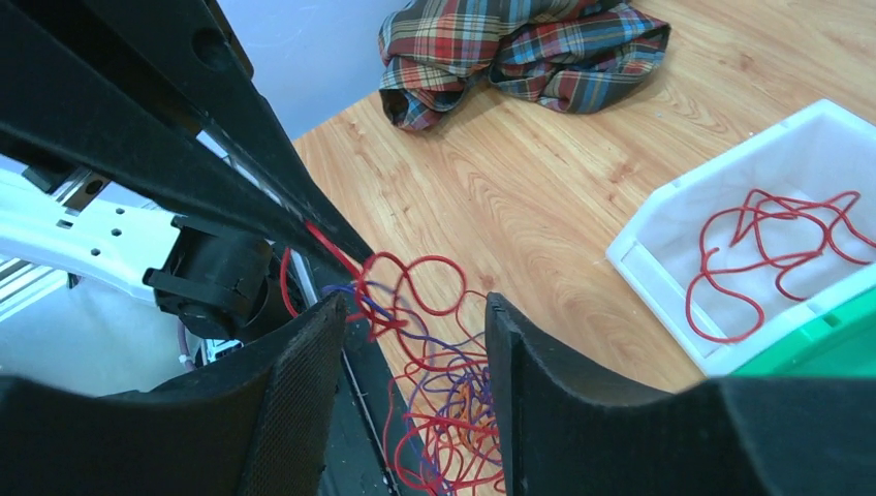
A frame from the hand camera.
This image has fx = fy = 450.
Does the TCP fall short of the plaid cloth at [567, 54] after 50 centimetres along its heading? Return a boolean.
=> False
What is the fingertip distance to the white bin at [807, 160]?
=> 36.2 centimetres
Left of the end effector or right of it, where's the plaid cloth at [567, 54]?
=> Right
